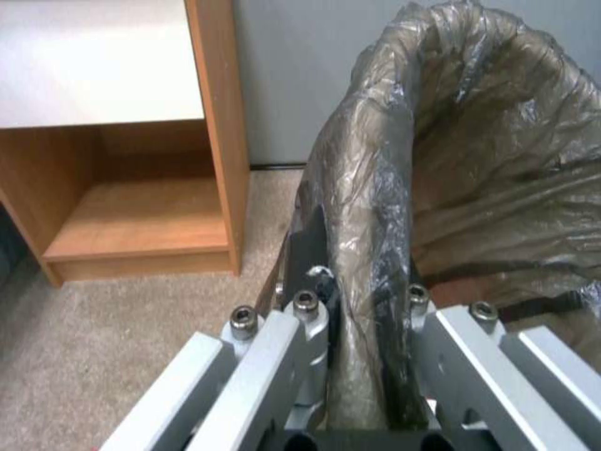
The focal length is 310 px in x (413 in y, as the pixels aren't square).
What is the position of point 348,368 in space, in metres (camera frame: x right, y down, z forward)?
(0.014, 0.032, 0.094)

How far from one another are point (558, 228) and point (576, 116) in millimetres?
63

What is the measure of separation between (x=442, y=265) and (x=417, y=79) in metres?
0.138

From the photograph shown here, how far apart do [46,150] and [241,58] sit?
0.425 metres

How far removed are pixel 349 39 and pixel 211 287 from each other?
52.0 centimetres

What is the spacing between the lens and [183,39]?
412 mm

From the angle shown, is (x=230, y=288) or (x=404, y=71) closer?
(x=404, y=71)

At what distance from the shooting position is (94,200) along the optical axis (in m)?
0.686

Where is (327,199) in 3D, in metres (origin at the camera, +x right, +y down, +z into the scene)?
(0.011, -0.009, 0.124)

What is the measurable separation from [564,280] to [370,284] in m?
0.208

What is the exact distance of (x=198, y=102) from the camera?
45.7cm

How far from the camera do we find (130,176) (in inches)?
29.32

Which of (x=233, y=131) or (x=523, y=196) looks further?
(x=233, y=131)

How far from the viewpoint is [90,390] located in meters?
0.494

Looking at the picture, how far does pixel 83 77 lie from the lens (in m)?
0.425

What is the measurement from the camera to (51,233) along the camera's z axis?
1.988ft

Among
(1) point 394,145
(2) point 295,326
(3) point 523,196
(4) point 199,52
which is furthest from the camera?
(4) point 199,52

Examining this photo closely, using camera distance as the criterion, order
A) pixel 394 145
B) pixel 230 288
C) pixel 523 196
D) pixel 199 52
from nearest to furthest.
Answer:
pixel 394 145 → pixel 523 196 → pixel 199 52 → pixel 230 288

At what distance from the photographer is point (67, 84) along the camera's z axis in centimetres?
42.9

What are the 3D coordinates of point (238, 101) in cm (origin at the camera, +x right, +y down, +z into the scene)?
(-14.1, -21.5, 69.2)

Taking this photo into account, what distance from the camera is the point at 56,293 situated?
61.2cm

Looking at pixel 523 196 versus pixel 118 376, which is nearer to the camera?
pixel 523 196

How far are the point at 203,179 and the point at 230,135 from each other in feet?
0.573
